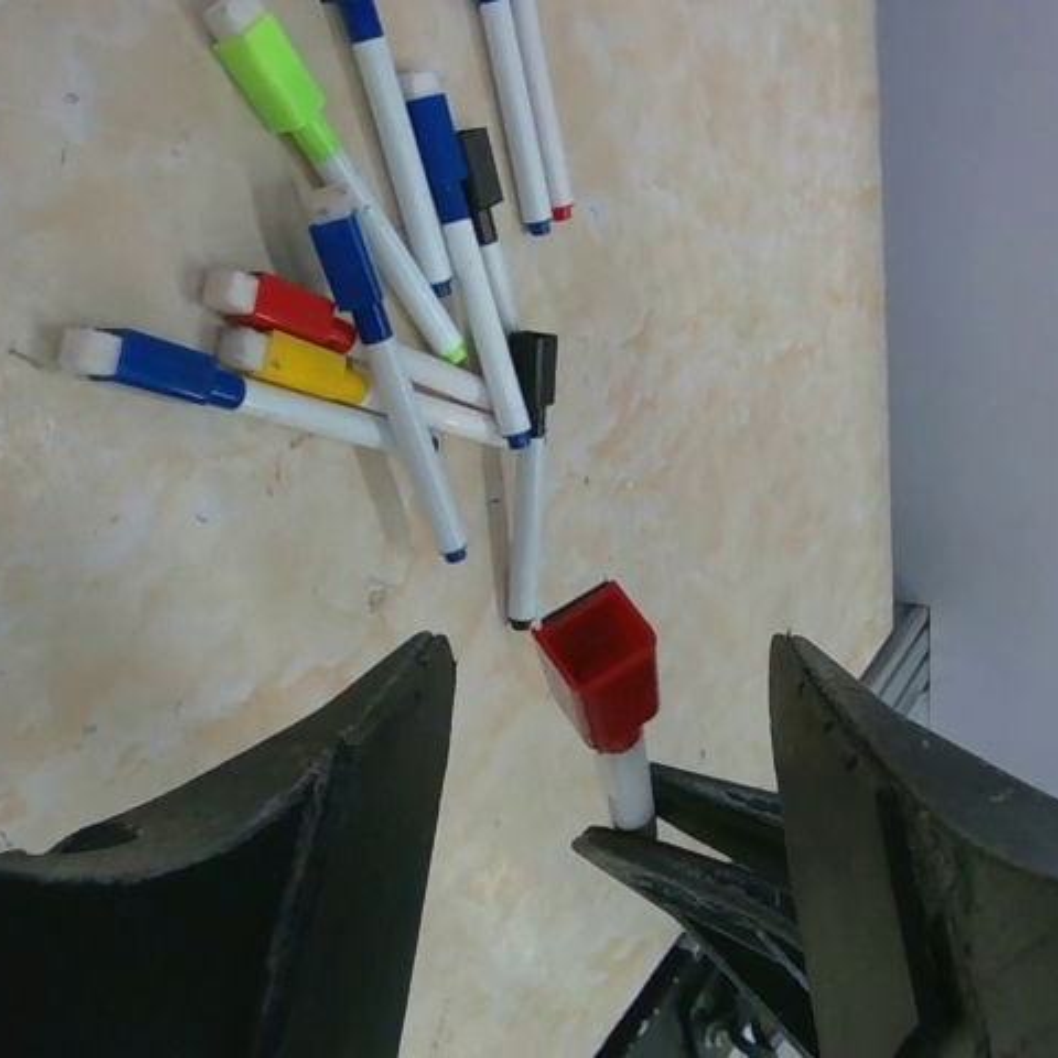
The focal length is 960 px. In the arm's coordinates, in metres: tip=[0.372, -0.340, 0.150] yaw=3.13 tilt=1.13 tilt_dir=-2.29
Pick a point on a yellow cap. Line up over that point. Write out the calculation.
Yellow cap: at (307, 369)
Spot straight below the gripper: (150, 570)
Error right in the image: about 0.036 m
Error up in the image: about 0.048 m
Image right, in the arm's axes = (cos(yaw), sin(yaw)) = (cos(3.13), sin(3.13)) = (-1.000, 0.012)
Image up, in the arm's axes = (-sin(yaw), cos(yaw)) = (-0.012, -1.000)
Move = error right * image right + error up * image up = 0.036 * (-1.000, 0.012) + 0.048 * (-0.012, -1.000) = (-0.037, -0.048) m
Target = tip + move = (0.372, -0.340) + (-0.037, -0.048) = (0.335, -0.388) m
Length of the move = sqrt((-0.037)^2 + (-0.048)^2) = 0.061 m
Already lined up (within 0.02 m)? 0.061 >= 0.02, so no
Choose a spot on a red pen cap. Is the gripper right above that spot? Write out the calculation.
Red pen cap: at (594, 638)
Spot straight below the gripper: (150, 570)
Error right in the image: about -0.019 m, after correcting for the viewing angle (in raw pixels, the point is right of the landing spot)
Error up in the image: about 0.008 m, after correcting for the viewing angle (in raw pixels, the point is below the landing spot)
Image right, in the arm's axes = (cos(yaw), sin(yaw)) = (cos(3.13), sin(3.13)) = (-1.000, 0.012)
Image up, in the arm's axes = (-sin(yaw), cos(yaw)) = (-0.012, -1.000)
Move = error right * image right + error up * image up = -0.019 * (-1.000, 0.012) + 0.008 * (-0.012, -1.000) = (0.019, -0.008) m
Target = tip + move = (0.372, -0.340) + (0.019, -0.008) = (0.391, -0.348) m
Length of the move = sqrt(0.019^2 + (-0.008)^2) = 0.021 m
Lined up (within 0.02 m)? 0.021 >= 0.02, so no
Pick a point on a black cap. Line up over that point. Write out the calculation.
Black cap: at (530, 342)
Spot straight below the gripper: (150, 570)
Error right in the image: about 0.118 m
Error up in the image: about 0.060 m
Image right, in the arm's axes = (cos(yaw), sin(yaw)) = (cos(3.13), sin(3.13)) = (-1.000, 0.012)
Image up, in the arm's axes = (-sin(yaw), cos(yaw)) = (-0.012, -1.000)
Move = error right * image right + error up * image up = 0.118 * (-1.000, 0.012) + 0.060 * (-0.012, -1.000) = (-0.119, -0.059) m
Target = tip + move = (0.372, -0.340) + (-0.119, -0.059) = (0.253, -0.399) m
Length of the move = sqrt((-0.119)^2 + (-0.059)^2) = 0.133 m
Already lined up (within 0.02 m)? 0.133 >= 0.02, so no
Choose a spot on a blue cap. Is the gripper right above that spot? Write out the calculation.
Blue cap: at (166, 369)
Spot straight below the gripper: (150, 570)
Error right in the image: about -0.003 m
Error up in the image: about 0.047 m
Image right, in the arm's axes = (cos(yaw), sin(yaw)) = (cos(3.13), sin(3.13)) = (-1.000, 0.012)
Image up, in the arm's axes = (-sin(yaw), cos(yaw)) = (-0.012, -1.000)
Move = error right * image right + error up * image up = -0.003 * (-1.000, 0.012) + 0.047 * (-0.012, -1.000) = (0.002, -0.047) m
Target = tip + move = (0.372, -0.340) + (0.002, -0.047) = (0.374, -0.387) m
Length of the move = sqrt(0.002^2 + (-0.047)^2) = 0.047 m
Lined up (within 0.02 m)? 0.047 >= 0.02, so no
